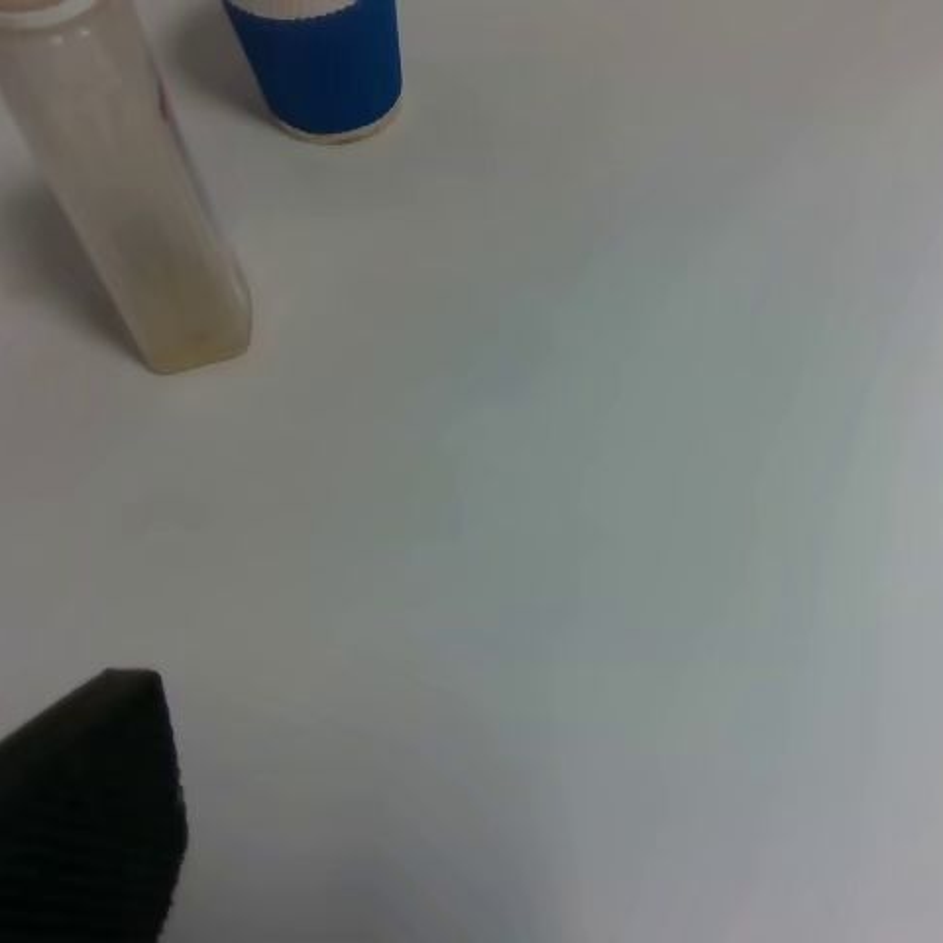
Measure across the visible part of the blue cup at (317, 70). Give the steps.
Actual span ≈ 5.9 cm
Edge pixels: (252, 70), (401, 70)
Apparent span = 401 − 252 = 149 px
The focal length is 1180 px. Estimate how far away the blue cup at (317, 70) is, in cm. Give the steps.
Depth = focal length × actual span / apparent span = 1180 × 5.9 / 149 = 46.7 cm
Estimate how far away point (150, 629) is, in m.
0.37
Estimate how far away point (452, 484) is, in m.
0.40
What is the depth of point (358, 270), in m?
0.46
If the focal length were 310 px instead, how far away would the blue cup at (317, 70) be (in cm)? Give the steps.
Depth = focal length × actual span / apparent span = 310 × 5.9 / 149 = 12.3 cm
